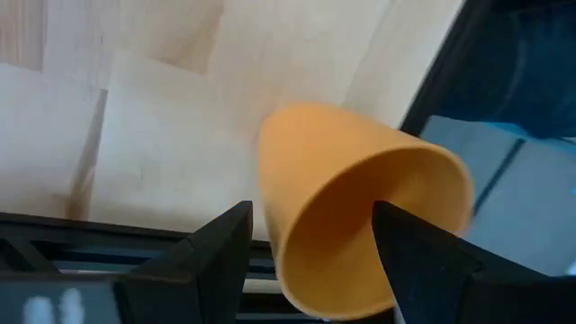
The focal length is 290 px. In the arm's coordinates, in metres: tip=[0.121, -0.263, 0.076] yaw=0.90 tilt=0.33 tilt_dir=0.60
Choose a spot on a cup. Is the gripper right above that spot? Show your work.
Cup: at (340, 162)
Spot straight below the gripper: (264, 140)
Offset right in the picture ≈ 0.004 m
Offset up in the picture ≈ 0.025 m, ignoring height (the point only appears below the landing spot because of the viewpoint)
Picture right, in the arm's axes = (cos(yaw), sin(yaw)) = (cos(0.90), sin(0.90)) = (0.622, 0.783)
Picture up, in the arm's axes = (-sin(yaw), cos(yaw)) = (-0.783, 0.622)
Move = offset right × picture right + offset up × picture up = 0.004 × (0.622, 0.783) + 0.025 × (-0.783, 0.622) = (-0.017, 0.019) m
New position = tip + move = (0.121, -0.263) + (-0.017, 0.019) = (0.104, -0.244) m
Distance to move = √((-0.017)² + 0.019²) = 0.025 m
Lined up (within 0.02 m)? 0.025 ≥ 0.02, so no
